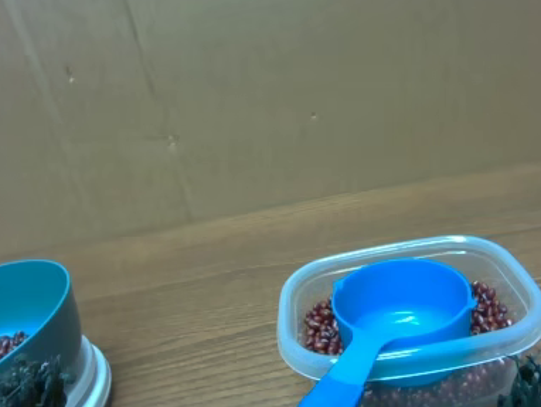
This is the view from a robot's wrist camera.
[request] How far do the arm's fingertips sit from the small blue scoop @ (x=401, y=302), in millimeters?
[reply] 255 millimeters
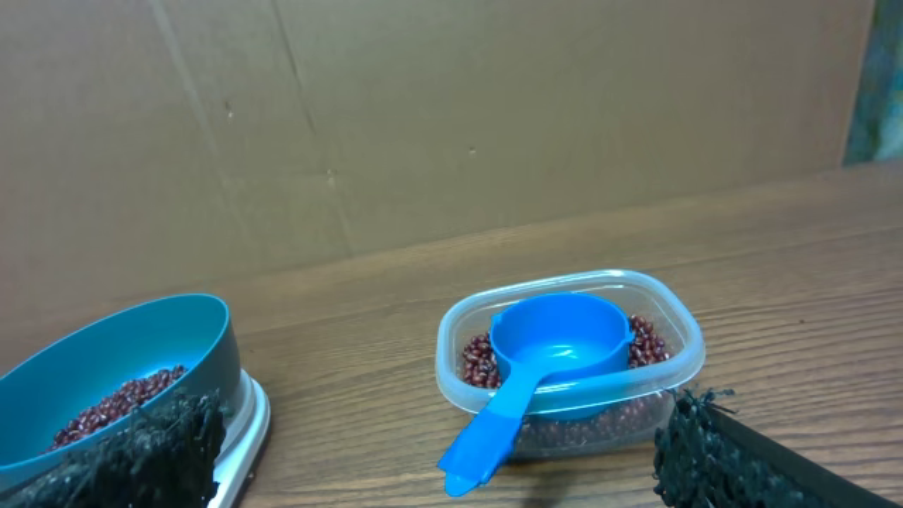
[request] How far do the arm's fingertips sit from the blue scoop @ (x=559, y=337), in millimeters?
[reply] 255 millimeters
